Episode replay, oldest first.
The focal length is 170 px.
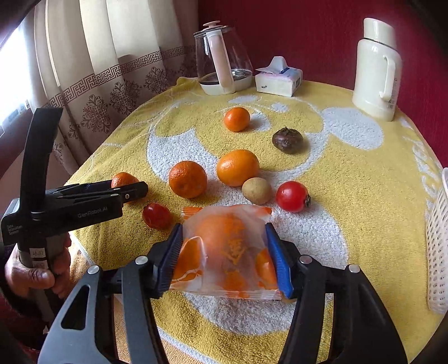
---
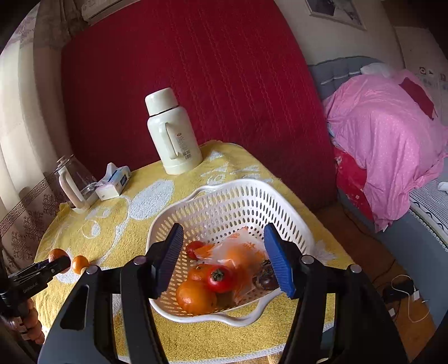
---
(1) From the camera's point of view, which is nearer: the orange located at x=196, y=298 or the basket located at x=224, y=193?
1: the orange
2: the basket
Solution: 1: the orange
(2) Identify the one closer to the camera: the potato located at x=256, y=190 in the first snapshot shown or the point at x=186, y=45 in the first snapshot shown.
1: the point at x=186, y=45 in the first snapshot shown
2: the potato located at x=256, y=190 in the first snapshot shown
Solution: 2: the potato located at x=256, y=190 in the first snapshot shown
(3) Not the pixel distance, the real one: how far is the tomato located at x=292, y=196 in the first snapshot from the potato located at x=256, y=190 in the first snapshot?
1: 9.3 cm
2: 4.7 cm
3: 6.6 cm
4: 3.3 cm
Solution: 4: 3.3 cm
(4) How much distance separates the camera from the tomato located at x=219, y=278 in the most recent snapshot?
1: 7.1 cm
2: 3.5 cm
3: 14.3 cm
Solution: 3: 14.3 cm
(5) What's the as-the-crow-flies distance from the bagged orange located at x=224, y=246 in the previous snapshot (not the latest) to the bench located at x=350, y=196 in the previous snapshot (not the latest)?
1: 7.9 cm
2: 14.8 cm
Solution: 2: 14.8 cm
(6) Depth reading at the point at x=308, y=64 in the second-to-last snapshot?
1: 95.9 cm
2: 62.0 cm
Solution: 2: 62.0 cm
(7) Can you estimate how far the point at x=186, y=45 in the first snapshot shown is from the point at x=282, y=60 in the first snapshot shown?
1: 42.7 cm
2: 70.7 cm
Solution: 2: 70.7 cm
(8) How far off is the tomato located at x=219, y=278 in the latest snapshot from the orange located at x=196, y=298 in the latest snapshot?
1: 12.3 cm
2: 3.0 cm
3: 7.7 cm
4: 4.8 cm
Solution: 2: 3.0 cm
